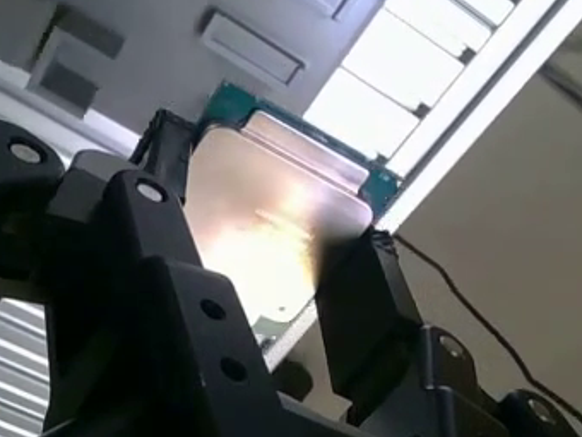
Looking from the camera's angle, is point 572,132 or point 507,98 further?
point 572,132

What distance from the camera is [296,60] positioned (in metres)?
0.372

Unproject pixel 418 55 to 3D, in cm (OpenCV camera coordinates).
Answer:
(7.2, -9.2, 38.9)

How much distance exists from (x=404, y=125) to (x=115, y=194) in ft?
1.065

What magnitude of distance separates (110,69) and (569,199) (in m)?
1.205

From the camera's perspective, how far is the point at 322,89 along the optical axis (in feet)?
1.291

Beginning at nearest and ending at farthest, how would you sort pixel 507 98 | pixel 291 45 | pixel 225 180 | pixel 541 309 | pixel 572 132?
pixel 225 180 < pixel 291 45 < pixel 507 98 < pixel 572 132 < pixel 541 309

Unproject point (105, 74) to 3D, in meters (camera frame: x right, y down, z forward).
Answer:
(-0.104, -0.080, 0.373)

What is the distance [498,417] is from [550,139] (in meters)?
1.291

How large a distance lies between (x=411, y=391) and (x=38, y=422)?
488mm

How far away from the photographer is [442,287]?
1.483 m

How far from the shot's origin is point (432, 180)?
16.88 inches

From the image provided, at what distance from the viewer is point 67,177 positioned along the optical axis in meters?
0.107

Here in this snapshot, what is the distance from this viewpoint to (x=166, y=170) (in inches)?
4.75

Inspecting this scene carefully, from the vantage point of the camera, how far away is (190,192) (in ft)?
0.457

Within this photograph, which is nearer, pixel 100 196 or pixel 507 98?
pixel 100 196

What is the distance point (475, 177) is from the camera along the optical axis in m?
1.341

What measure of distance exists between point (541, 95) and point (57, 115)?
3.505 feet

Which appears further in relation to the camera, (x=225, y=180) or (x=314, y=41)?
(x=314, y=41)

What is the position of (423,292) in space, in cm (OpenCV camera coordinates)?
(28.4, 15.9, 148.2)

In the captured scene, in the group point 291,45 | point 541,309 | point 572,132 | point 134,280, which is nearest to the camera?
point 134,280

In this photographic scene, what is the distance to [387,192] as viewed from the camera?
145 mm

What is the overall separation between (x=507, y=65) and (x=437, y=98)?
0.042 metres
